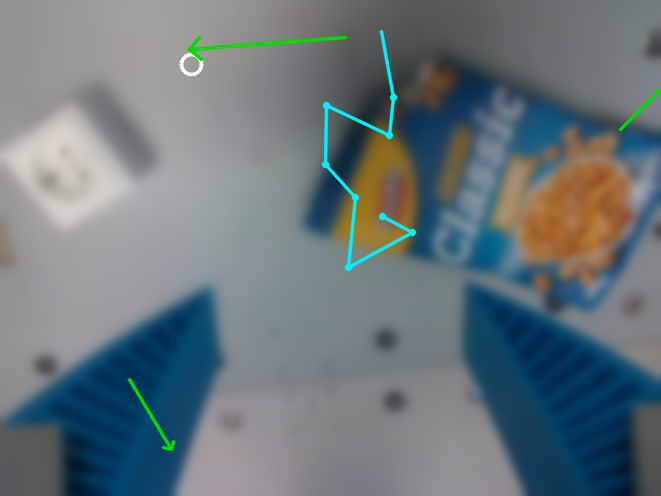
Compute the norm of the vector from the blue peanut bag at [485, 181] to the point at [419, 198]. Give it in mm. around 47 mm
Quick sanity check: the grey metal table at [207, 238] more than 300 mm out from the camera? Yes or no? yes
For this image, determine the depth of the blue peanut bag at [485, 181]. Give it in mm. around 433 mm
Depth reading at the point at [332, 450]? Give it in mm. around 562 mm
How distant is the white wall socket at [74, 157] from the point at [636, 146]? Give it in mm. around 382 mm
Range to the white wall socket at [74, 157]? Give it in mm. around 422 mm
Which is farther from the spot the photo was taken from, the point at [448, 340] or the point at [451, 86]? the point at [448, 340]
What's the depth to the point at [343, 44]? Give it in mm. around 419 mm
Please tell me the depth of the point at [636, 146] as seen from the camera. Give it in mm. around 434 mm
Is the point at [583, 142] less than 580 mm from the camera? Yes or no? yes
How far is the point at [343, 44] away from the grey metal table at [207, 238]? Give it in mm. around 175 mm
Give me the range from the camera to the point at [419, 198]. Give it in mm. around 437 mm
